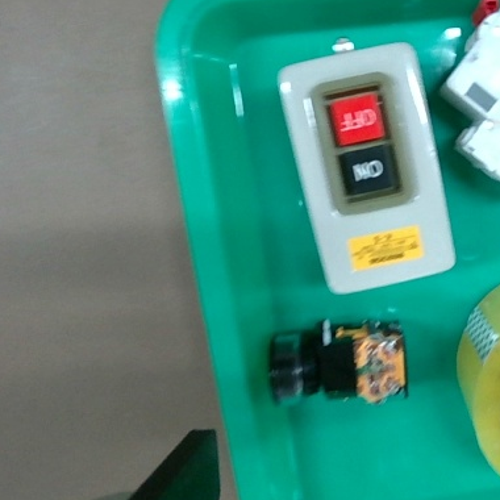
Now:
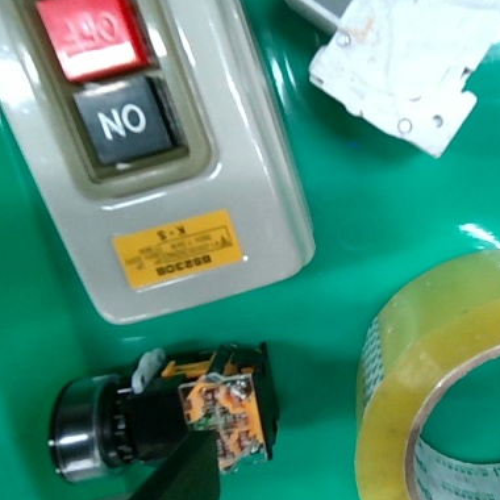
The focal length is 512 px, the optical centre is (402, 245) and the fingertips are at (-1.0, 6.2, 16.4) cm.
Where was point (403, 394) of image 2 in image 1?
out of view
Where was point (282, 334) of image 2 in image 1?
[409, 315]
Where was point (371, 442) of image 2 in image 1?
[486, 383]
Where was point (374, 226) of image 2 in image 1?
[481, 243]
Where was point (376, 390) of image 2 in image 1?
[493, 348]
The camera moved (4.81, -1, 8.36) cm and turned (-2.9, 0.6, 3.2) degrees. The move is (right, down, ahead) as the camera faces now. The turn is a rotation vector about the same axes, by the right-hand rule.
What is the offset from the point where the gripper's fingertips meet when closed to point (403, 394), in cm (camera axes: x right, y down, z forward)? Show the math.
Match in image 1: out of view, so can't triangulate
Depth by eye ≈ 15.0 cm
Right of the camera = (x - centre x) × depth / focal length = (403 - 402) × 15.0 / 512 = 0.0 cm
Down from the camera = (y - centre y) × depth / focal length = (394 - 245) × 15.0 / 512 = 4.4 cm
From the fingertips = (right, down, depth) - fingertips = (0.0, 4.4, 15.0) - (-1.0, 6.2, 16.4) = (1.0, -1.8, -1.4) cm
Between the fingers? no
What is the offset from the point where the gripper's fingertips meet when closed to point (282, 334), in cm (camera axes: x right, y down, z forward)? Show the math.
Match in image 1: (409, 315)
Lens distortion: small
Without the rotation = (409, 315) rotated by (2.9, -0.6, -3.2) degrees = (407, 288)
Disparity in x = 407 - 282 = 125 px
Pixels from centre = 407 - 402 = 5 px
Depth = (focal length × move right - pixels from centre × move ahead) / disparity = (512 × 4.81 - 5 × 8.36) / 125 = (2462.72 - 41.8) / 125 = 2420.92 / 125 = 19.4 cm
Right of the camera = (x - centre x) × depth / focal length = (282 - 402) × 19.4 / 512 = -4.5 cm
Down from the camera = (y - centre y) × depth / focal length = (334 - 245) × 19.4 / 512 = 3.4 cm
From the fingertips = (right, down, depth) - fingertips = (-4.5, 3.4, 19.4) - (-1.0, 6.2, 16.4) = (-3.5, -2.8, 3.0) cm
Between the fingers? no
